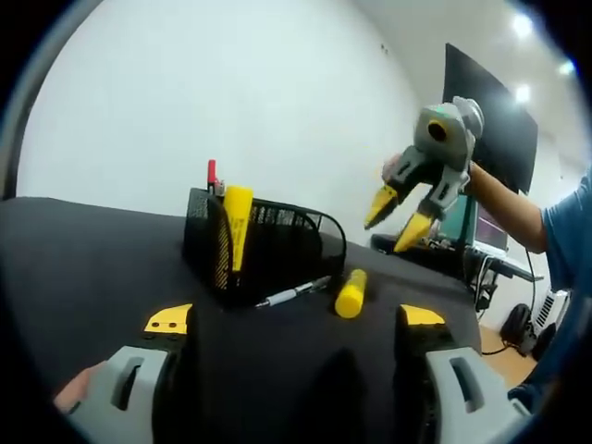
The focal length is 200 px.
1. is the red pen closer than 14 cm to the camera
Nope.
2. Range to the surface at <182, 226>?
Depth: 39.8 cm.
